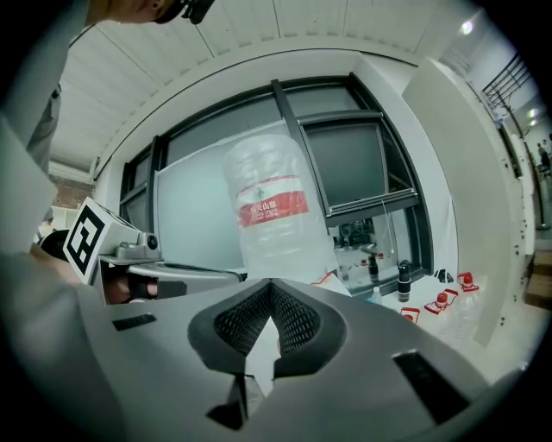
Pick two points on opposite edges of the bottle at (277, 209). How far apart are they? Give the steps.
Real size ≈ 21.4 cm
Edges: (237, 219), (317, 201)
Size in the image = √((317 - 237)² + (219 - 201)²) = 82 px
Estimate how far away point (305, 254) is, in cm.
29.1
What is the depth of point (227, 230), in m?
1.048
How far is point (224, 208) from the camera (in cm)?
106.3
